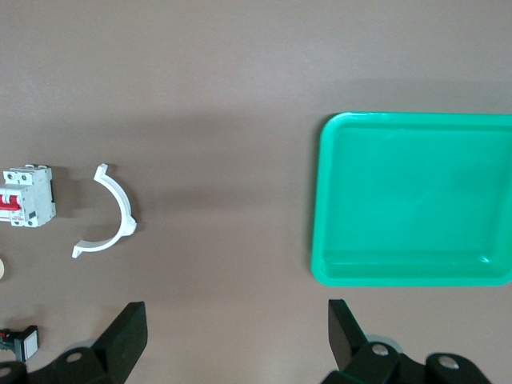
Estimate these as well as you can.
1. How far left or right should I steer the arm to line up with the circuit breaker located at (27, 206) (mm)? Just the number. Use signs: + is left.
284
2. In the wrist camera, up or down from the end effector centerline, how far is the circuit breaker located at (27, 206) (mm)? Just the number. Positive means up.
16
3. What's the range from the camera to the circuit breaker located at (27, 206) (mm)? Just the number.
395
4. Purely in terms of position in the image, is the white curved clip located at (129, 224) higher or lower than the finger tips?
higher
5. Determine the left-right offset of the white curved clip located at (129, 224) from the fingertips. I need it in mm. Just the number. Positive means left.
176
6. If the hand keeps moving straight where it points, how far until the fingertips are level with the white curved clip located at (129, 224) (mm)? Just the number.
292
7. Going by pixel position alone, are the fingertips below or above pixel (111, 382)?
above
